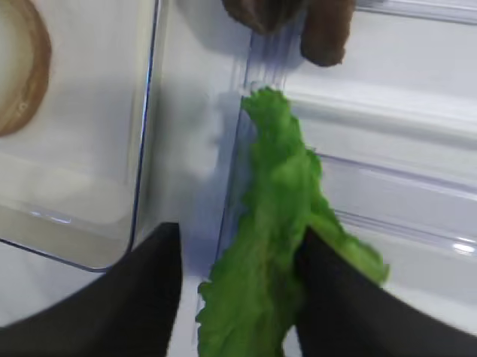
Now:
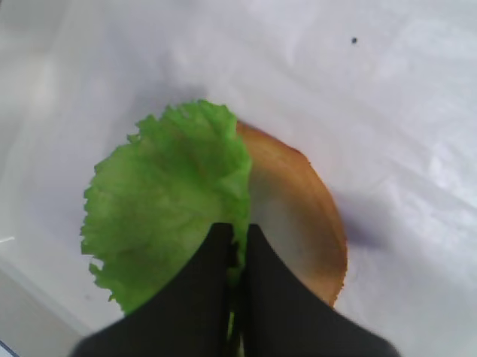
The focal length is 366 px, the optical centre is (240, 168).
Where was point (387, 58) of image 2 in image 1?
out of view
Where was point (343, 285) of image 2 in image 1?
[61, 51]
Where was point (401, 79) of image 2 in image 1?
out of view
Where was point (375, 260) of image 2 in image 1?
[67, 23]
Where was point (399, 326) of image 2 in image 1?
[101, 61]
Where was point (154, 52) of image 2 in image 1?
out of view
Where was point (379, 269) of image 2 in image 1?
[72, 28]
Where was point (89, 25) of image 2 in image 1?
out of view
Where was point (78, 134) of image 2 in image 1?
out of view
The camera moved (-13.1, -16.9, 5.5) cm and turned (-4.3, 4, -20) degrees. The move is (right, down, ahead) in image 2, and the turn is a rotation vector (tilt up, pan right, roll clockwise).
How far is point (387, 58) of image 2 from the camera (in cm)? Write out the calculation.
Same point in image 1: out of view, so can't triangulate
Depth ≈ 13.3 cm
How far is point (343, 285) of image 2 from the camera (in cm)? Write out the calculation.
Same point in image 1: (61, 51)
Lens distortion: small
With the camera's turn undone = (61, 51) rotated by (4.3, -4, 20) degrees = (82, -47)
Parallax in y = -47 - 285 = -332 px
Pixels from centre = -47 - 168 = -215 px
Depth = (focal length · move down - pixels from centre · move ahead) / parallax = (366 · (-16.9) - (-215) · 5.5) / (-332) = (-6185.4 - (-1182.5)) / (-332) = -5002.9 / (-332) = 15.1 cm
